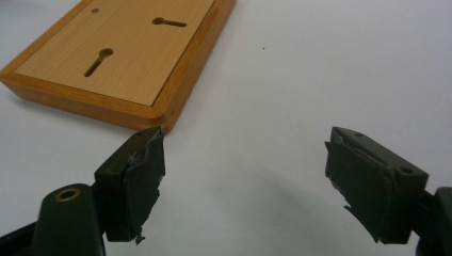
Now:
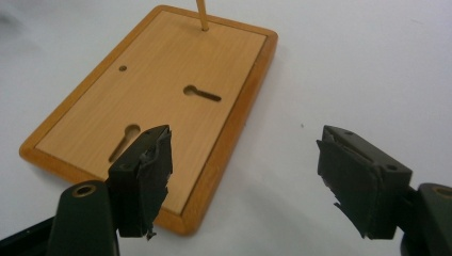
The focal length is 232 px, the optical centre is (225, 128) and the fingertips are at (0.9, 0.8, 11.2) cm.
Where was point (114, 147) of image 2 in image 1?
[89, 66]
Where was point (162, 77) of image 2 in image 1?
[132, 14]
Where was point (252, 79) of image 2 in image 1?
[214, 8]
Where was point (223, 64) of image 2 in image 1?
[188, 0]
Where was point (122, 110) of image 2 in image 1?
[95, 40]
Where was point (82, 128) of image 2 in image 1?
[58, 55]
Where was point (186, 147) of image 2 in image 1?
[155, 61]
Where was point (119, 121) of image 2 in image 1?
[93, 47]
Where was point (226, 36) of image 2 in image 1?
out of view
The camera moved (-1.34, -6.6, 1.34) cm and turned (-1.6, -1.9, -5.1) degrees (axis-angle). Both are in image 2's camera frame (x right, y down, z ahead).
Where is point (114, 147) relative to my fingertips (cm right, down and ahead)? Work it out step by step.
Same point in image 1: (89, 66)
Lens distortion: small
Corrected for the turn = (89, 66) rotated by (1.6, 1.9, 5.1) degrees = (104, 49)
Shift in y = 49 - 147 = -98 px
Pixels from centre = 49 - 128 = -79 px
Depth = (focal length * move down - pixels from centre * move ahead) / shift = (232 * (-6.6) - (-79) * 1.34) / (-98) = (-1531.2 - (-105.86)) / (-98) = -1425.34 / (-98) = 14.5 cm
Right of the camera = (x - centre x) * depth / focal length = (114 - 225) * 14.5 / 232 = -6.9 cm
Down from the camera = (y - centre y) * depth / focal length = (147 - 128) * 14.5 / 232 = 1.2 cm
From the fingertips = (right, down, depth) - fingertips = (-6.9, 1.2, 14.5) - (0.9, 0.8, 11.2) = (-7.8, 0.4, 3.3) cm
Between the fingers? no
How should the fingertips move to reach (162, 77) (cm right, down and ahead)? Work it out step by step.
Same point in image 1: (132, 14)
Lens distortion: small
Corrected for the turn = (132, 14) rotated by (1.6, 1.9, 5.1) degrees = (150, 0)
Shift in y = 0 - 77 = -77 px
Pixels from centre = 0 - 128 = -128 px
Depth = (focal length * move down - pixels from centre * move ahead) / shift = (232 * (-6.6) - (-128) * 1.34) / (-77) = (-1531.2 - (-171.52)) / (-77) = -1359.68 / (-77) = 17.7 cm
Right of the camera = (x - centre x) * depth / focal length = (162 - 225) * 17.7 / 232 = -4.8 cm
Down from the camera = (y - centre y) * depth / focal length = (77 - 128) * 17.7 / 232 = -3.9 cm
From the fingertips = (right, down, depth) - fingertips = (-4.8, -3.9, 17.7) - (0.9, 0.8, 11.2) = (-5.7, -4.7, 6.5) cm
Between the fingers? no
